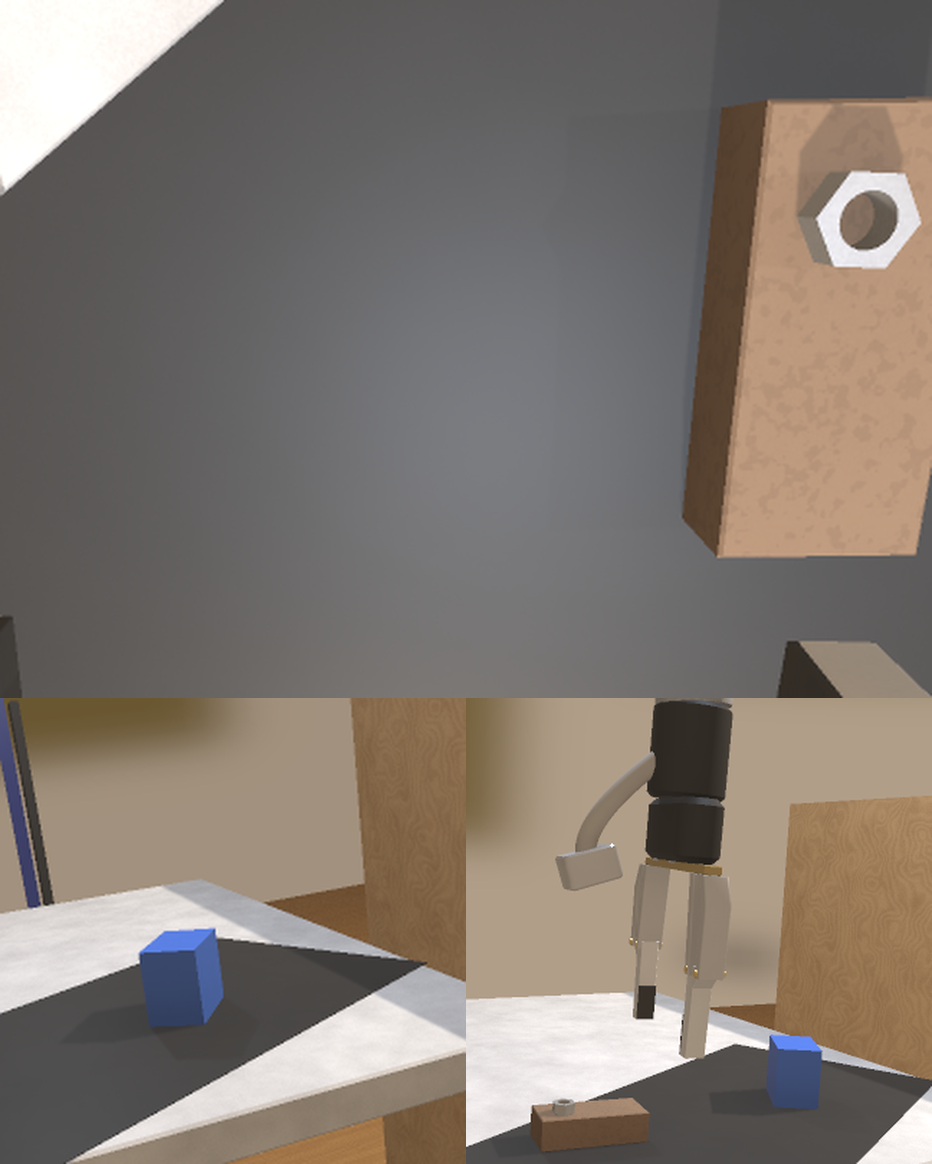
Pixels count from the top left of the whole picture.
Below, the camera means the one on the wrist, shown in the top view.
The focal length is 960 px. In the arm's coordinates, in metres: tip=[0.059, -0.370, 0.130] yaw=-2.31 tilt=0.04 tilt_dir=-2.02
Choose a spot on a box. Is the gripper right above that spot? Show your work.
Box: pixel (828, 340)
Spot straight below the gripper: (380, 441)
Offset right in the picture: about 0.083 m
Offset up in the picture: about 0.029 m
Picture right, in the arm's axes = (cos(yaw), sin(yaw)) = (cos(-2.31), sin(-2.31)) = (-0.674, -0.739)
Picture up, in the arm's axes = (-sin(yaw), cos(yaw)) = (0.739, -0.674)
Move = offset right * picture right + offset up * picture up = 0.083 * (-0.674, -0.739) + 0.029 * (0.739, -0.674) = (-0.035, -0.081) m
Target = tip + move = (0.059, -0.370) + (-0.035, -0.081) = (0.024, -0.451) m
Distance to move = sqrt((-0.035)^2 + (-0.081)^2) = 0.088 m
Lined up (within 0.02 m)? 0.088 >= 0.02, so no
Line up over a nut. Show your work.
Nut: pixel (885, 222)
Spot straight below the gripper: (380, 441)
Offset right in the picture: about 0.089 m
Offset up in the picture: about 0.051 m
Picture right, in the arm's axes = (cos(yaw), sin(yaw)) = (cos(-2.31), sin(-2.31)) = (-0.674, -0.739)
Picture up, in the arm's axes = (-sin(yaw), cos(yaw)) = (0.739, -0.674)
Move = offset right * picture right + offset up * picture up = 0.089 * (-0.674, -0.739) + 0.051 * (0.739, -0.674) = (-0.022, -0.100) m
Target = tip + move = (0.059, -0.370) + (-0.022, -0.100) = (0.037, -0.470) m
Distance to move = sqrt((-0.022)^2 + (-0.100)^2) = 0.102 m
Lined up already (within 0.02 m)? 0.102 >= 0.02, so no
